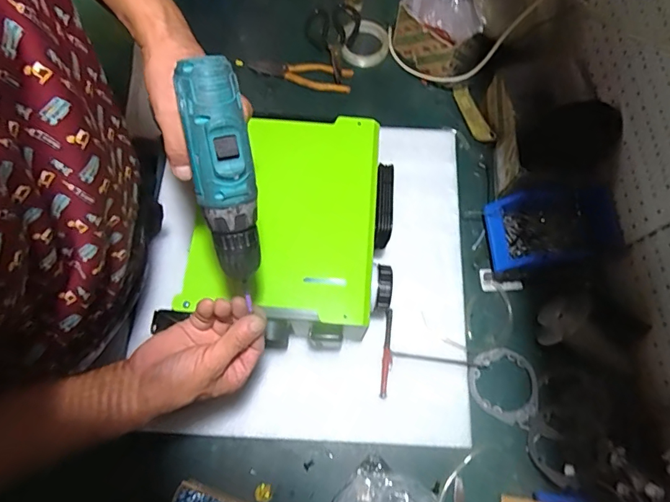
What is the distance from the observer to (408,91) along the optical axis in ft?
2.728

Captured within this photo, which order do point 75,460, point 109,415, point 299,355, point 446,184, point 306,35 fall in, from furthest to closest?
point 75,460, point 306,35, point 446,184, point 299,355, point 109,415

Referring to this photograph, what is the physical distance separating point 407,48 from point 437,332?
21.04 inches

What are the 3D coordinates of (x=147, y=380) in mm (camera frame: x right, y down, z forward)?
(-169, 116, 396)

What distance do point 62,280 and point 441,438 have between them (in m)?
0.510

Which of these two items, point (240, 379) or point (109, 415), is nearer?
point (109, 415)

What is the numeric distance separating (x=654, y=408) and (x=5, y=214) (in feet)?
2.465

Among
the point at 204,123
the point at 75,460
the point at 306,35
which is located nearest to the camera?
the point at 204,123

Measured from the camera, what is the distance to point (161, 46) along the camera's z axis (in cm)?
36.7

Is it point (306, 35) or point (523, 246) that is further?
point (306, 35)

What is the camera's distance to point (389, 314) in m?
0.674

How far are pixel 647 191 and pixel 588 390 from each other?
0.961 feet

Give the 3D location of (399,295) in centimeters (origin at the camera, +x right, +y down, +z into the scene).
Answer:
(10.1, 7.0, 68.7)

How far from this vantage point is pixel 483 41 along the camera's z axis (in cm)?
77.3

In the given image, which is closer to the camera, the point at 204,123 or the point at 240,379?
the point at 204,123

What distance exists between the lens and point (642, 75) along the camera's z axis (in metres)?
0.625

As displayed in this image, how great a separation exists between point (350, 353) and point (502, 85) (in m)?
0.497

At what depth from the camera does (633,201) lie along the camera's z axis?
2.136 ft

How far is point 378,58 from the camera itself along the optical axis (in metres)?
0.843

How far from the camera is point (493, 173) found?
76.6 cm

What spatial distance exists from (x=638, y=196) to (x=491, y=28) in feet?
1.213

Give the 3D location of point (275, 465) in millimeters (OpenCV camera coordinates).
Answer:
(-83, 299, 613)

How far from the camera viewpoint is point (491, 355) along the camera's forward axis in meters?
0.673
